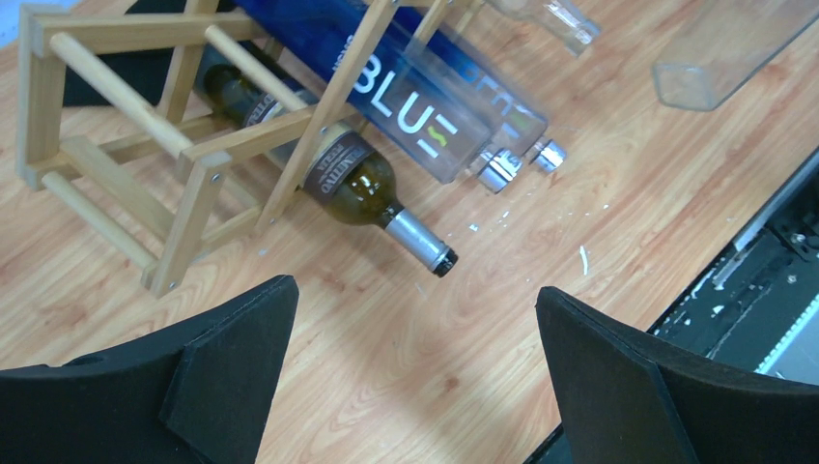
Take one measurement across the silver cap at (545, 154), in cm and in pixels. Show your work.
Actual size ≈ 3.2 cm
Endpoints: (534, 144), (558, 166)
Apparent size = sqrt((558 - 534)^2 + (166 - 144)^2) = 33 px
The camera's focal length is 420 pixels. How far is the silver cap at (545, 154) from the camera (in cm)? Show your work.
Distance = focal length * actual size / apparent size = 420 * 3.2 / 33 = 40.7 cm
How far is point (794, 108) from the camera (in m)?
0.552
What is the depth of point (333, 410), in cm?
43.2
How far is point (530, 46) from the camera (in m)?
0.517
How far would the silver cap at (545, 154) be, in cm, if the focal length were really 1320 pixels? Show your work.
Distance = focal length * actual size / apparent size = 1320 * 3.2 / 33 = 128.0 cm
